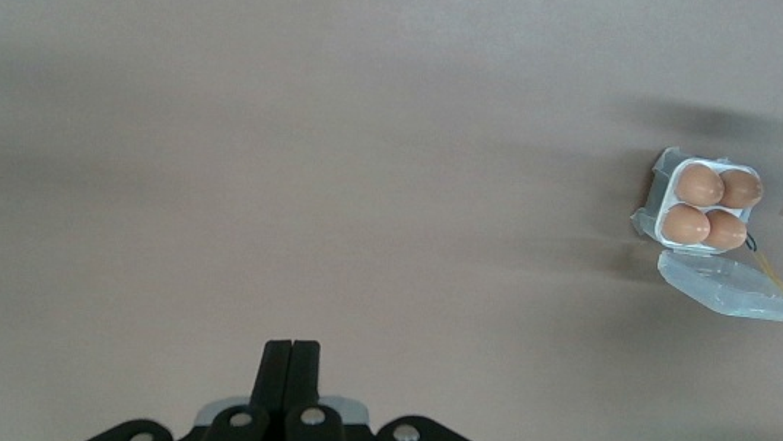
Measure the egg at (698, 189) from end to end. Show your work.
Actual size: about 4.2 cm
Edge pixels: (695, 205), (705, 165)
Apparent size = sqrt((705 - 695)^2 + (205 - 165)^2) = 41 px
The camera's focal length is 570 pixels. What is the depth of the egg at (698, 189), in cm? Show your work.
Depth = focal length * actual size / apparent size = 570 * 4.2 / 41 = 58.4 cm
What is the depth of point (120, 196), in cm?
54.4
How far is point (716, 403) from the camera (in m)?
0.714
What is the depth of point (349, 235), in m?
0.587
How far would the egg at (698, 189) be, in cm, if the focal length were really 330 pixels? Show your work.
Depth = focal length * actual size / apparent size = 330 * 4.2 / 41 = 33.8 cm
